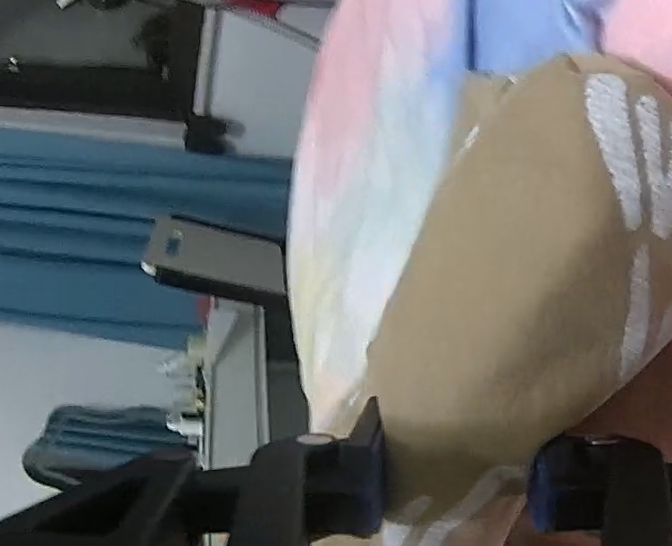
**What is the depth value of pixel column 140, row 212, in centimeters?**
202 centimeters

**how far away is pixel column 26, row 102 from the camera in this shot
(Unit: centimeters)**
199 centimeters

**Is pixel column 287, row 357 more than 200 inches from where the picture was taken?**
No

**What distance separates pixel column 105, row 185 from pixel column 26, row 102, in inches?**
17 inches

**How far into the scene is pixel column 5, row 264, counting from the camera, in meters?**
2.12 meters

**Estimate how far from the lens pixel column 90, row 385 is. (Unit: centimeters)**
214 centimeters

